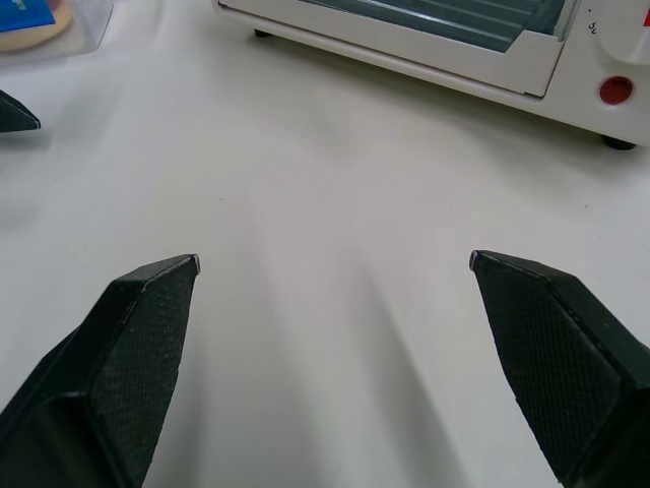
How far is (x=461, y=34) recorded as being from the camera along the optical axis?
8.64 inches

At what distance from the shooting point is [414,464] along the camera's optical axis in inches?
4.81

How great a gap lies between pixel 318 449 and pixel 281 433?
0.52 inches

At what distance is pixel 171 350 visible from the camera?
8.3cm

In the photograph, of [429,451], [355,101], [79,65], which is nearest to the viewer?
[429,451]

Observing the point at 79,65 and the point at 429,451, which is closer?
the point at 429,451

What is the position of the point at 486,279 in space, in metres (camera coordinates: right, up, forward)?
(0.040, -0.009, 0.095)

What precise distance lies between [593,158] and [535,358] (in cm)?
17.1

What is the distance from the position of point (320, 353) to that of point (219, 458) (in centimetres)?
4.8

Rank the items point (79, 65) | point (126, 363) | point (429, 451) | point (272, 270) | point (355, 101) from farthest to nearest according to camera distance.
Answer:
point (79, 65)
point (355, 101)
point (272, 270)
point (429, 451)
point (126, 363)

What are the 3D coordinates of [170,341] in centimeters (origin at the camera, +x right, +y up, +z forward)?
(-3.1, -2.1, 8.3)

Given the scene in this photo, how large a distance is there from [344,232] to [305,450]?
0.094 m

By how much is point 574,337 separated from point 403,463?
80 mm

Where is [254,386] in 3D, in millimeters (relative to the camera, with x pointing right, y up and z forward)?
(-23, -52, 143)

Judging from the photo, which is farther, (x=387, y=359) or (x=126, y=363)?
(x=387, y=359)

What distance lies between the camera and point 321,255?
0.586ft

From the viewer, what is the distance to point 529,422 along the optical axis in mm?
76

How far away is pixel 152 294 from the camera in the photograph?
76 mm

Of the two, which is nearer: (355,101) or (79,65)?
(355,101)

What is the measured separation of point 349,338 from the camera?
0.499 feet

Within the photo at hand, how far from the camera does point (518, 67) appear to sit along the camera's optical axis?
0.188 metres

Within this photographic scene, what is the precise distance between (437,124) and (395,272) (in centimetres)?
10.5

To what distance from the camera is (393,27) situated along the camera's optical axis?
0.220 metres
